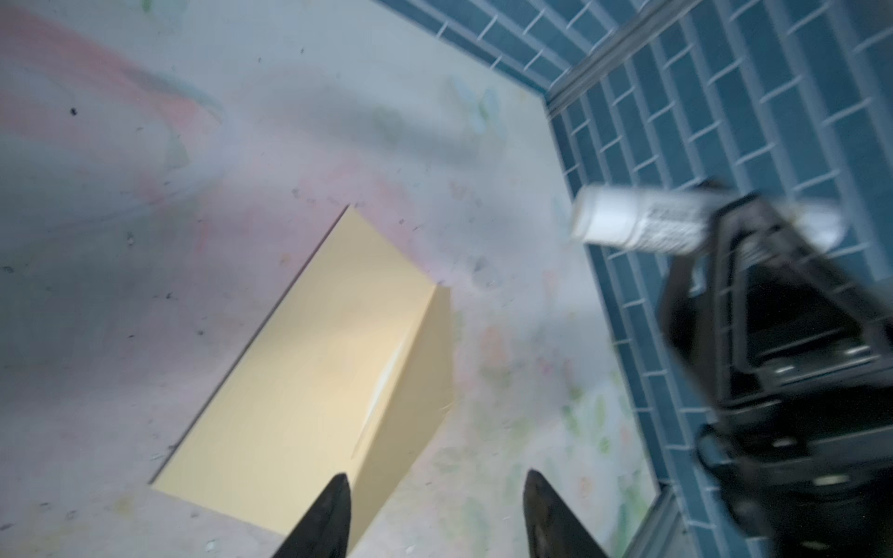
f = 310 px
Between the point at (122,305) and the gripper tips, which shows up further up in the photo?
the point at (122,305)
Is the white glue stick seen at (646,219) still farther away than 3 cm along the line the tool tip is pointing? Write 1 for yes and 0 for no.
1
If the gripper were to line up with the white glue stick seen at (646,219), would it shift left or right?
right
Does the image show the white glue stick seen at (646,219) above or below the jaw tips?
above
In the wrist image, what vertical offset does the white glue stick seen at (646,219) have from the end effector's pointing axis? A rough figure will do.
6 cm up
